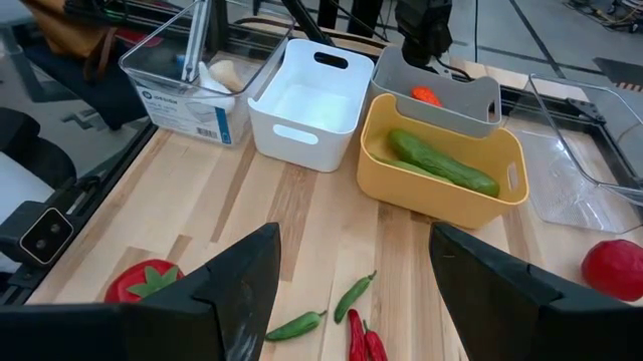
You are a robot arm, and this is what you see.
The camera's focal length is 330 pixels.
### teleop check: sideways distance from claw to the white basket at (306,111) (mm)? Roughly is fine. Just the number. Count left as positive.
45

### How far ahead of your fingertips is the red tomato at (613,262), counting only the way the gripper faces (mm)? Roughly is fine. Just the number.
216

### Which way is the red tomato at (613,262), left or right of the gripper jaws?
right

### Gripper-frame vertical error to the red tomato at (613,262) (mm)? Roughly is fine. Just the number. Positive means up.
-158

